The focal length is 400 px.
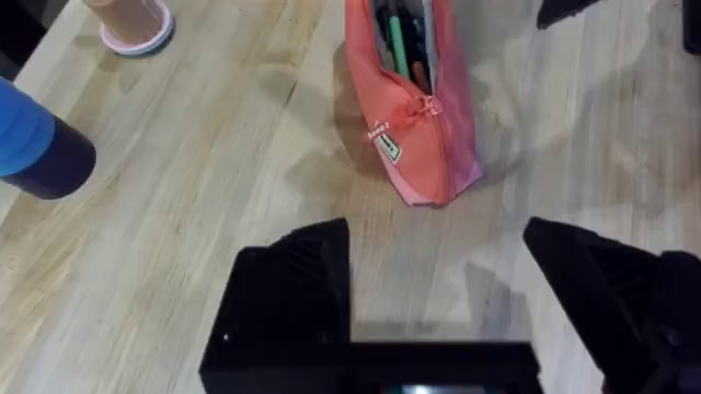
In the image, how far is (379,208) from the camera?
1.214 ft

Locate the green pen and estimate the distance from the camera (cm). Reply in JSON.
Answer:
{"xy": [398, 50], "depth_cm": 37.6}

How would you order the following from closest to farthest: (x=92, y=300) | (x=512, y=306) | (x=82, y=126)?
(x=512, y=306) < (x=92, y=300) < (x=82, y=126)

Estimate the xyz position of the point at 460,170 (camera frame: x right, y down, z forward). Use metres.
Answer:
(0.094, -0.026, 0.331)

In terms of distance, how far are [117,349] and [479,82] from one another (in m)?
0.421

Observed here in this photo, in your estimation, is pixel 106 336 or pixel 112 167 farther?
pixel 112 167

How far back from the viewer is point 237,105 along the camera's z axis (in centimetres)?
42.1

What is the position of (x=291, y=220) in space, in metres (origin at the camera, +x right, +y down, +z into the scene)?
(-0.052, 0.018, 0.371)

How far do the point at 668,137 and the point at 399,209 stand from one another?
0.869ft

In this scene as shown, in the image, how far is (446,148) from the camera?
310 mm

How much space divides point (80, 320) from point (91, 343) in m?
0.024

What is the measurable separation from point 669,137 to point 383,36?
28.7 centimetres

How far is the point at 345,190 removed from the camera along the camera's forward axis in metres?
0.378

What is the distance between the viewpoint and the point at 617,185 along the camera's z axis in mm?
363

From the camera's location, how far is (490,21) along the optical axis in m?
0.439

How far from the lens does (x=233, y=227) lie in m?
0.372

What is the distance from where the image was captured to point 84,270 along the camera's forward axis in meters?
0.367

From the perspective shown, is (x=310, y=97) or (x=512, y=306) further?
(x=310, y=97)
